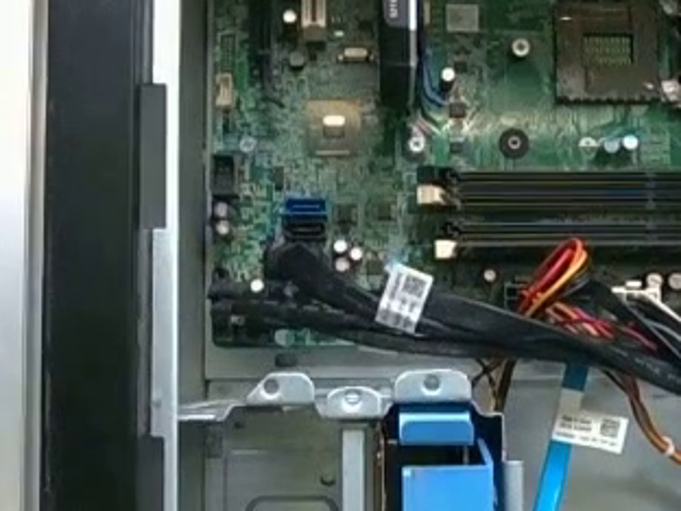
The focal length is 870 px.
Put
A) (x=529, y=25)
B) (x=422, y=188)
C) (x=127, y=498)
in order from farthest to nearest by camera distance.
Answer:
(x=529, y=25)
(x=422, y=188)
(x=127, y=498)

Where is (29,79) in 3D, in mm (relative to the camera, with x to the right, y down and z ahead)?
(-130, -73, 377)

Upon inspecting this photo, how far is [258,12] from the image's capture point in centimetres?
35.3

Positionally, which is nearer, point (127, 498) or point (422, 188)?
point (127, 498)

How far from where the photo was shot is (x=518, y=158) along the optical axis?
345mm

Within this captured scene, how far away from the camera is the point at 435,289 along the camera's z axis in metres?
0.266

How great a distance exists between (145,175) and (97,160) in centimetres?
1.0

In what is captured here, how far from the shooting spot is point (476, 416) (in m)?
0.198

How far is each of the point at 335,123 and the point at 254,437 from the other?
0.129 m

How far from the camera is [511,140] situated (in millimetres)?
345

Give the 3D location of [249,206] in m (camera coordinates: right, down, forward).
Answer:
(-0.035, -0.019, 0.345)

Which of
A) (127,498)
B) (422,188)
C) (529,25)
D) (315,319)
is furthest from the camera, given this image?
(529,25)

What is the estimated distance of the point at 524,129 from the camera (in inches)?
13.65

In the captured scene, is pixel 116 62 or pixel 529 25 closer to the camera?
pixel 116 62

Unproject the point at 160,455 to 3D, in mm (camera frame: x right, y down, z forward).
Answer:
(-38, 43, 184)

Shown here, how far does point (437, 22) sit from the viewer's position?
354 millimetres

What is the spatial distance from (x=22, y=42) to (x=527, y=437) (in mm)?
267

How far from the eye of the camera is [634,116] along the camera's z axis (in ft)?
1.134

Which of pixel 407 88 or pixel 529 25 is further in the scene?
pixel 529 25

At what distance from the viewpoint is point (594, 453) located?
34.4 cm

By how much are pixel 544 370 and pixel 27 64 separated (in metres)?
0.250

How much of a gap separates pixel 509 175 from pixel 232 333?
4.85 inches

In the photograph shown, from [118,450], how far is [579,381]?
16.6cm
